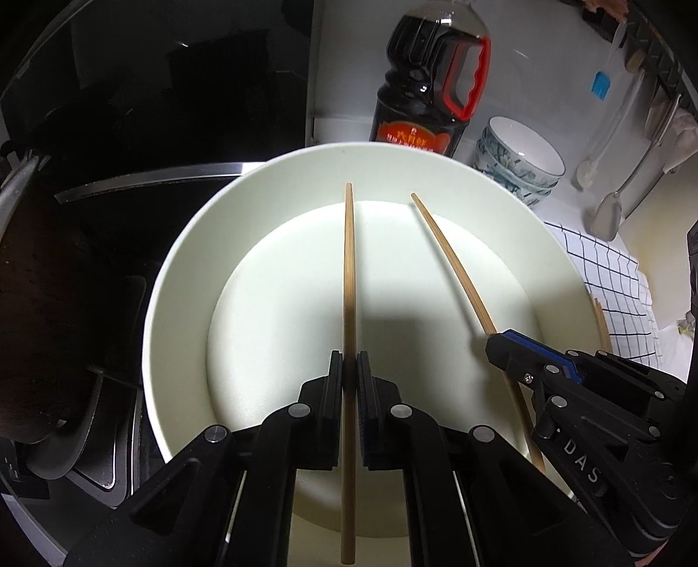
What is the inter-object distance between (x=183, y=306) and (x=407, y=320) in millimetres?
142

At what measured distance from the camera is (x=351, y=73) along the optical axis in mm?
246

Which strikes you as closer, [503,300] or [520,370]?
[520,370]

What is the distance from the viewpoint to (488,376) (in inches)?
6.52

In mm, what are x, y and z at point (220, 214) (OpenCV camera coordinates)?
(-80, -48, 147)

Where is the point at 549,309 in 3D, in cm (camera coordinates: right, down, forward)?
(17.2, 1.5, 18.2)

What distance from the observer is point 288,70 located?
18.1cm

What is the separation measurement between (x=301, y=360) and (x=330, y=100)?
0.31m

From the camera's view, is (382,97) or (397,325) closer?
(397,325)

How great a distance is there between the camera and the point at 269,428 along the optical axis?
6.9 cm

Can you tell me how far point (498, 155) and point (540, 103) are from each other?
0.15 meters

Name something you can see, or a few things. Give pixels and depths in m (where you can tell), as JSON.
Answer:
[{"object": "large white bowl", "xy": [183, 271], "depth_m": 0.128}, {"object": "wooden chopstick", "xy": [349, 271], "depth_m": 0.166}, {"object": "dark soy sauce bottle", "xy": [430, 83], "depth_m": 0.178}, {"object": "metal pot", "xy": [39, 305]}]

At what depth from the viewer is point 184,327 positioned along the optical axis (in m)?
0.13

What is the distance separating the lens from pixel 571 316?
0.524 feet

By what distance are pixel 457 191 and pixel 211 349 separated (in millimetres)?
229

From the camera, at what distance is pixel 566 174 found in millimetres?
327

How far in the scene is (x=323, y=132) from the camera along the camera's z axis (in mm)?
309

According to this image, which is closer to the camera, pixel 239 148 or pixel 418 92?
pixel 418 92
